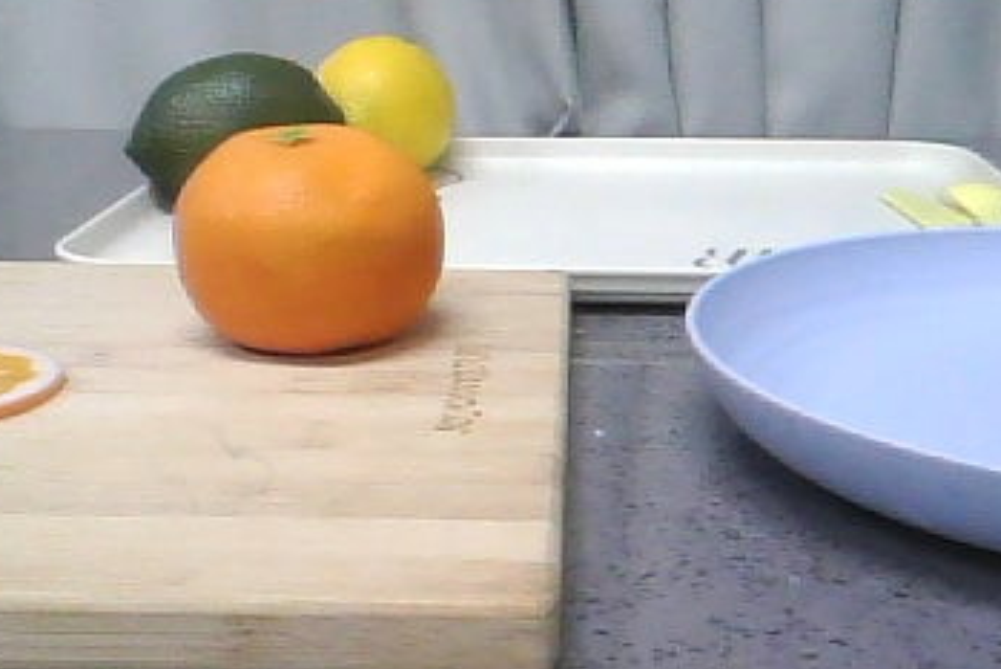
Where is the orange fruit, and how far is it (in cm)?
(296, 239), 36.2 cm
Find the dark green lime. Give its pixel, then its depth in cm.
(205, 104), 58.4 cm
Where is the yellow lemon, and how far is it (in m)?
(385, 87), 0.638 m
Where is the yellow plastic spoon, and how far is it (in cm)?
(982, 202), 60.1 cm
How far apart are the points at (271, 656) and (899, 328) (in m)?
0.258
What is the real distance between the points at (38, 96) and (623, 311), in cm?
52.0
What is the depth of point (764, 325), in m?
0.418
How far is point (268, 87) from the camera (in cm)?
59.1
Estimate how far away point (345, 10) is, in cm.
80.2
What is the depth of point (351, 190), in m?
0.369
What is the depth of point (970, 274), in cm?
45.9
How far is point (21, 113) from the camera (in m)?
0.847
